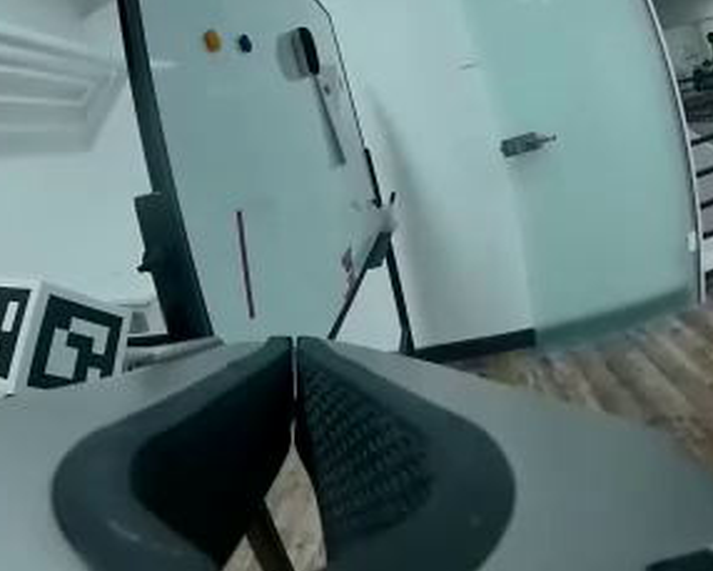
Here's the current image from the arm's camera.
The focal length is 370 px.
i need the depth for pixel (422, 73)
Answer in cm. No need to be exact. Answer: 157 cm
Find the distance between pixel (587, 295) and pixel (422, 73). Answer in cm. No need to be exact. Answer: 134 cm
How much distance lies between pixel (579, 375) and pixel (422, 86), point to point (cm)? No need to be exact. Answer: 151 cm
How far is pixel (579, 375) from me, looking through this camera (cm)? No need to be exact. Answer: 171 cm
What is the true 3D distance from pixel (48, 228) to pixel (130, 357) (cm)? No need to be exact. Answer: 224 cm
